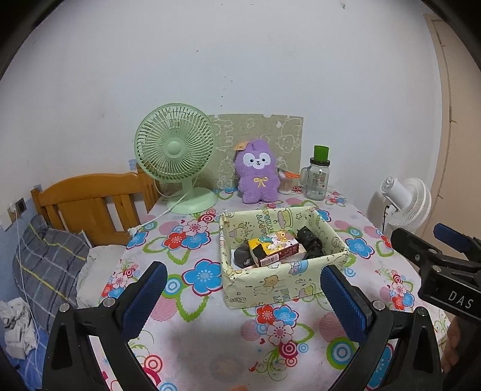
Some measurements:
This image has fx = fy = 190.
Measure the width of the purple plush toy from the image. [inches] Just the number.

5.0

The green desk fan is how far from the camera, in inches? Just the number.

15.8

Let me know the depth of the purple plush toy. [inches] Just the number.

22.9

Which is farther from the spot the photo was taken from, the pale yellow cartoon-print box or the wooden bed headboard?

wooden bed headboard

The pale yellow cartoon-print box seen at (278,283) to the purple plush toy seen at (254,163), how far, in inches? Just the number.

16.8

